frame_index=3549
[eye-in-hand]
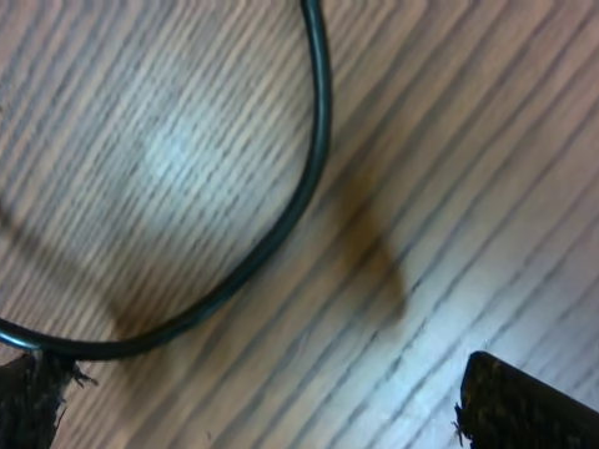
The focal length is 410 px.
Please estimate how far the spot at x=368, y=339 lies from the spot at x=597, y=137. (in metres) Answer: 0.084 m
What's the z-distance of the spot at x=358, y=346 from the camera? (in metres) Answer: 0.124 m
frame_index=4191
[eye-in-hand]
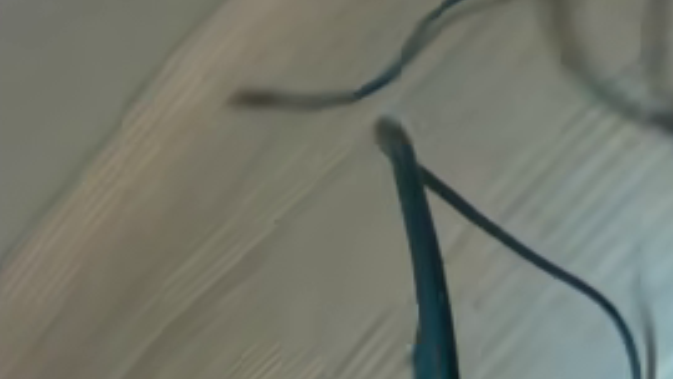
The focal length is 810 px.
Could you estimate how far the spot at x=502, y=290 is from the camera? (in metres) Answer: 0.390 m
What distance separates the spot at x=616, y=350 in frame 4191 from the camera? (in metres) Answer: 0.348 m
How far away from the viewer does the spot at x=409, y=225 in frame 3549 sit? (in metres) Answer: 0.118 m
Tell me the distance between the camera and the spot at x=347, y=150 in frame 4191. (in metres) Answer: 0.473 m
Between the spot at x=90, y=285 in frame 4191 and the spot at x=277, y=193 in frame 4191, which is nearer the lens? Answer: the spot at x=277, y=193 in frame 4191
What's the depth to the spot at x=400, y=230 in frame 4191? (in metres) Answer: 0.437 m
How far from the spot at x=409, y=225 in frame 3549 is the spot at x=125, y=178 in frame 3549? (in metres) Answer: 0.083 m
